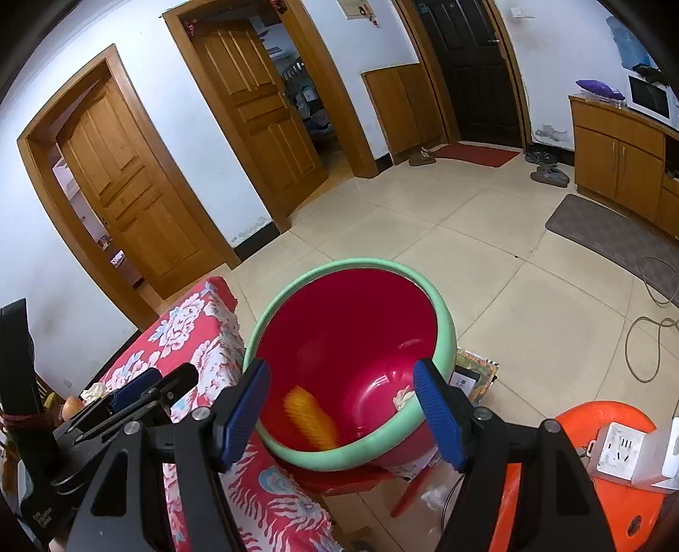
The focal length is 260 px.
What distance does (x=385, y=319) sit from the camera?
0.371 meters

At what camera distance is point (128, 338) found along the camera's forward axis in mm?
1516

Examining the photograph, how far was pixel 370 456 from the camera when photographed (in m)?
0.163

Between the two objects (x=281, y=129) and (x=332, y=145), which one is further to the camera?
(x=332, y=145)

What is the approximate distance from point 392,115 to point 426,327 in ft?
7.128

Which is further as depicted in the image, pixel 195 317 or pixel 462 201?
pixel 462 201

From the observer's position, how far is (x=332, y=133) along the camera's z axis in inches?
121.12

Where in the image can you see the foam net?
[310,421]

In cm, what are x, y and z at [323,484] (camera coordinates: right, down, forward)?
(-1.7, 18.4, 20.6)

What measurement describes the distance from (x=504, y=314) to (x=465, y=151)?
5.921 feet

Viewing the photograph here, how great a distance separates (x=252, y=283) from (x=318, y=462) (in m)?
1.457

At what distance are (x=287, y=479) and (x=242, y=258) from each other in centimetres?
178.9

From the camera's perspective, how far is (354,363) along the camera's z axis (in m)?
0.434

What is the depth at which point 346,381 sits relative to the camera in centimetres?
43.2

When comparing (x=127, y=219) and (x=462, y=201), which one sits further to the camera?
(x=127, y=219)

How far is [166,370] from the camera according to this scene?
0.301 meters

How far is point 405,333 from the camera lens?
380 millimetres

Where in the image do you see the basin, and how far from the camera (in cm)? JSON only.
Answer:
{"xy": [441, 323], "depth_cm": 20.8}

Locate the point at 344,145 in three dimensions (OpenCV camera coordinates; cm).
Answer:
(3.6, -129.8, 198.8)
